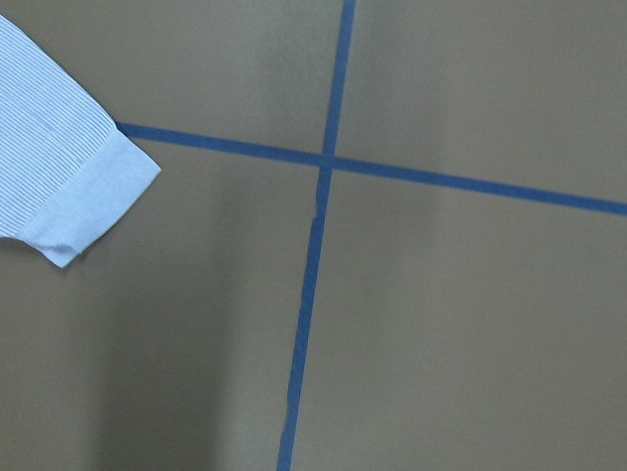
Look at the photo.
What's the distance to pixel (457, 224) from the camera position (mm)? Roughly 360 millimeters from the viewpoint.
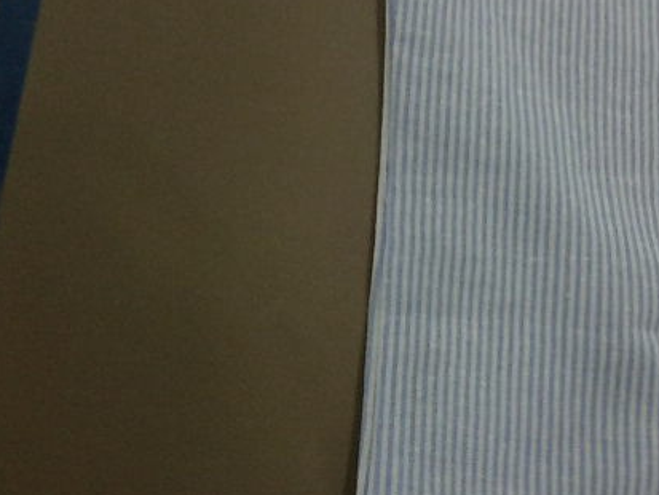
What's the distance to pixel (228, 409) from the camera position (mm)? Roughly 164 millimeters from the viewpoint.
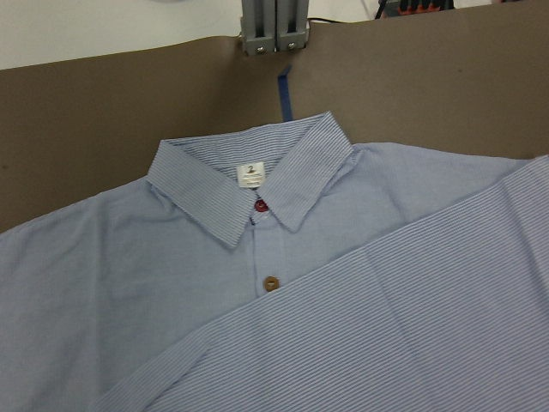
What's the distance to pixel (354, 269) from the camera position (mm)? Roughly 340 millimeters from the viewpoint.
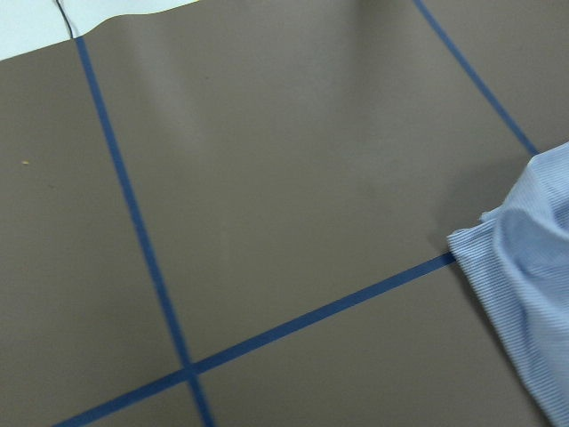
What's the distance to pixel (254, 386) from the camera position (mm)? Roughly 344 millimeters from the viewpoint.
